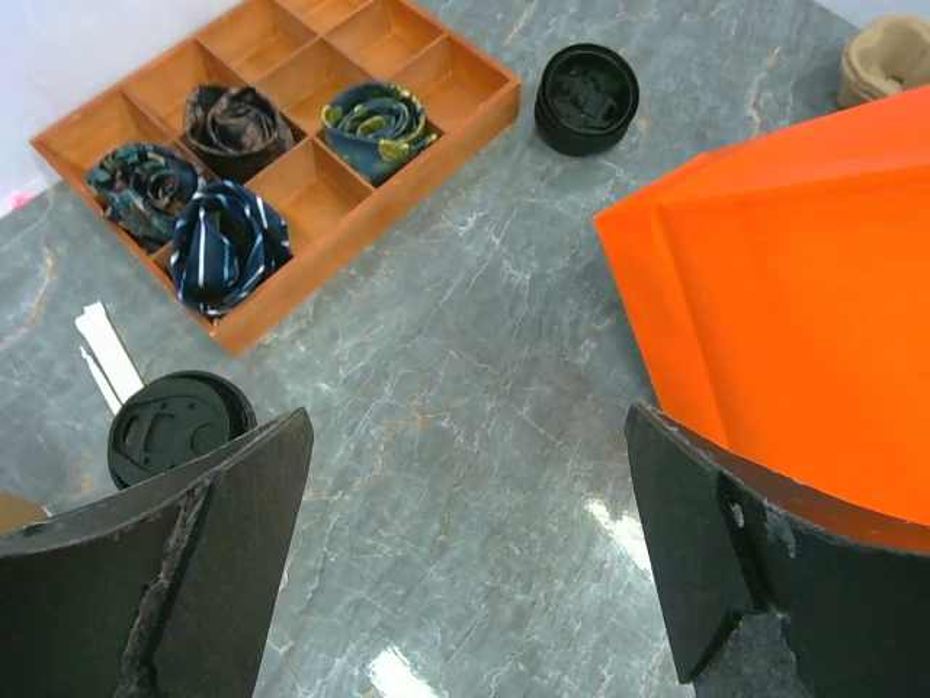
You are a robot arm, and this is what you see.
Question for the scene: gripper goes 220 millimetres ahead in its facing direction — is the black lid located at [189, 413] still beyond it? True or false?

false

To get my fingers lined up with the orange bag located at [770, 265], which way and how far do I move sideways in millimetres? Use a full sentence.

The left-right offset of the orange bag located at [770, 265] with respect to the end effector is 145 millimetres right.

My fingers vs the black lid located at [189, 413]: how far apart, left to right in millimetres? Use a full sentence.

The sideways correction needed to align the end effector with the black lid located at [189, 413] is 170 millimetres left.

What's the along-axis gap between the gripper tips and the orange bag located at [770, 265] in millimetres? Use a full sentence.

The fingertips would draw level with the orange bag located at [770, 265] after a forward move of 125 millimetres.

